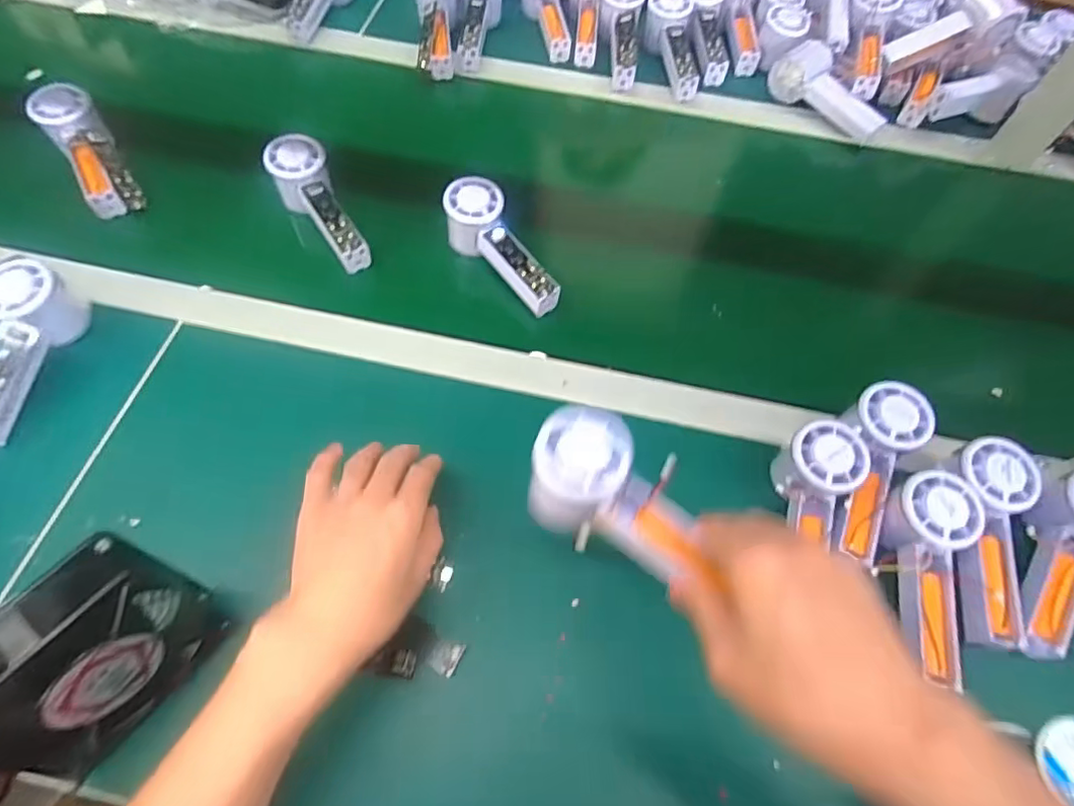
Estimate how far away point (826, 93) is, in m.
0.686
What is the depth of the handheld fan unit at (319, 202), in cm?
59.4
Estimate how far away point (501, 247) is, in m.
0.537
